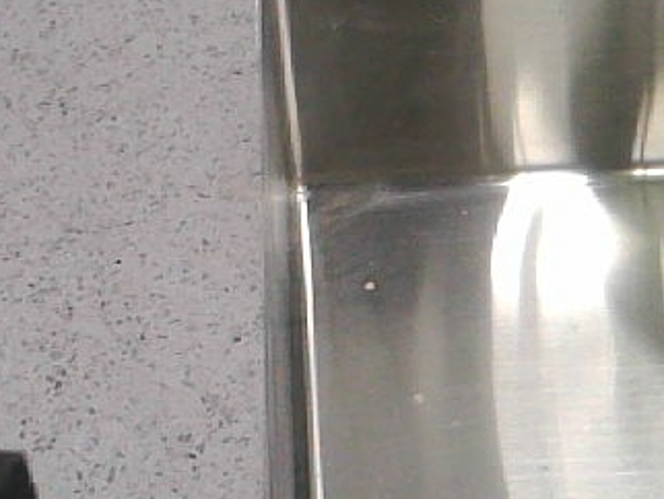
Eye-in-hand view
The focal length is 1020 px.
point [176, 149] z-depth (m): 0.36
point [555, 491] / point [337, 370] distance (m): 0.12
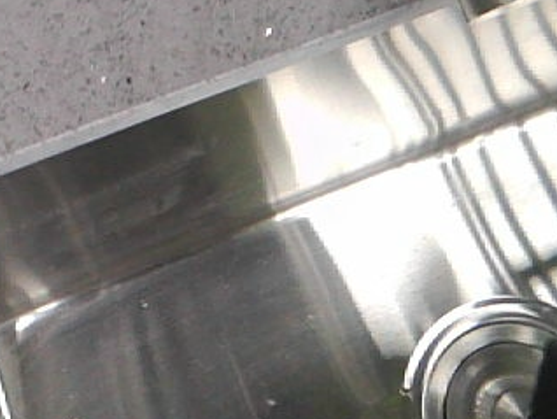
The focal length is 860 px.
point [344, 37] z-depth (m): 0.37
point [347, 209] / point [351, 2] distance (m): 0.20
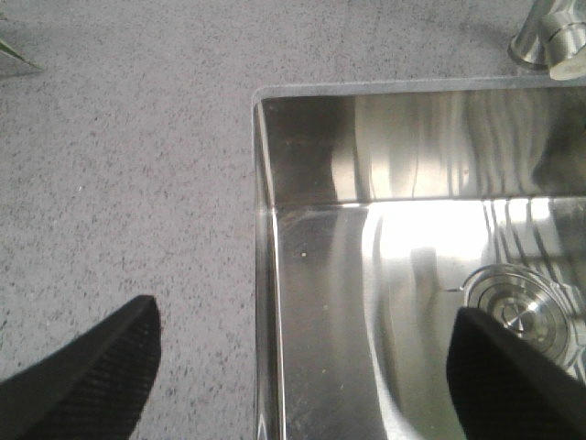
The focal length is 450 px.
point [453, 44] z-depth (m): 0.48
point [432, 15] / point [368, 46] distance (m): 0.10
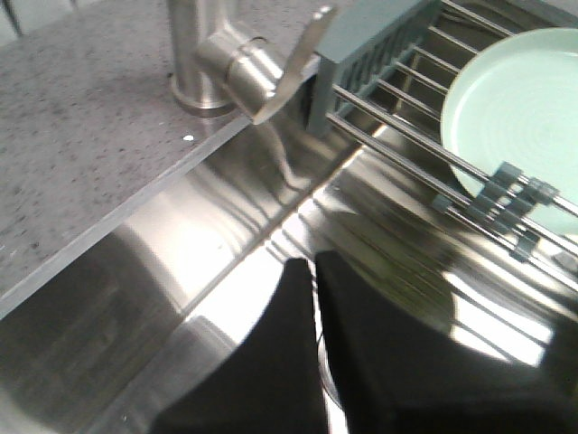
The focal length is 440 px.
point [358, 28] z-depth (m): 0.39
point [358, 28] / point [485, 314] distance (m): 0.30
